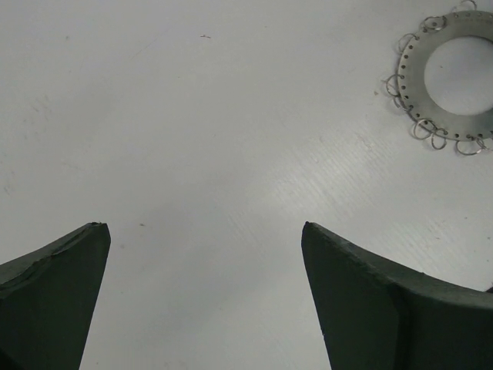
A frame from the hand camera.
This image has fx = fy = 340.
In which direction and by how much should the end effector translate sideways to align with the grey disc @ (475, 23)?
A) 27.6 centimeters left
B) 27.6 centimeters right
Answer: B) 27.6 centimeters right
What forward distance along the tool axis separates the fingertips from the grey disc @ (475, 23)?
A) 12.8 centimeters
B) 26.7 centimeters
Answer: B) 26.7 centimeters
